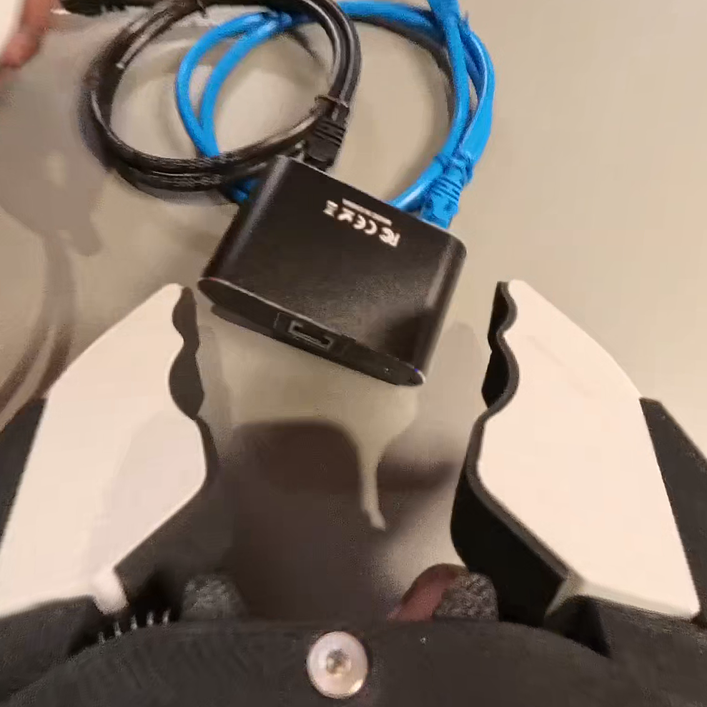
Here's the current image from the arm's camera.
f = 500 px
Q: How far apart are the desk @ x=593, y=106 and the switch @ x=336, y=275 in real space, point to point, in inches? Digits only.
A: 6.0
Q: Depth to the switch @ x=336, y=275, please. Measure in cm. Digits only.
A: 15.4
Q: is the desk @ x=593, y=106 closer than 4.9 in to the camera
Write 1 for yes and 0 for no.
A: 0
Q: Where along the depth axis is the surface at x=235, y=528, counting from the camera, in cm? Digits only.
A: 15.8
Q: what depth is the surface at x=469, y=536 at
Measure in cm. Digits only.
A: 7.6
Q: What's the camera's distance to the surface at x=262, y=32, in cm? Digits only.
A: 22.3
